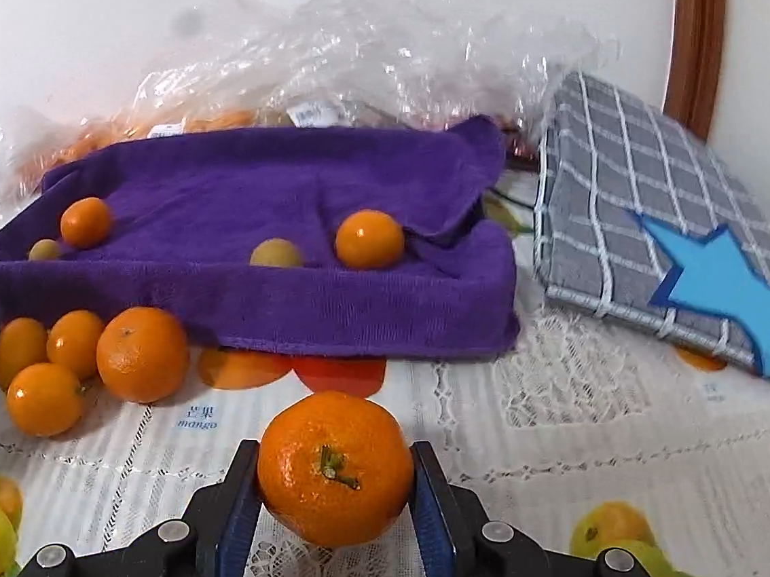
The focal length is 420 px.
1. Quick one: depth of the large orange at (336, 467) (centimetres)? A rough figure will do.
It's 9 centimetres away.
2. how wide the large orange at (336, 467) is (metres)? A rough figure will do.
0.04 metres or so.
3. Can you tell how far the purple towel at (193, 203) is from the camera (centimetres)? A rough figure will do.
Roughly 29 centimetres from the viewpoint.
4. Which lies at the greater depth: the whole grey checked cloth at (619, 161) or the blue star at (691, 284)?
Farther: the whole grey checked cloth
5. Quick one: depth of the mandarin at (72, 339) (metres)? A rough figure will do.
The depth is 0.16 metres.
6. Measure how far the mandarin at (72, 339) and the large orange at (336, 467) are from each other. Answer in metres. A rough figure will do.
Estimated: 0.14 metres.
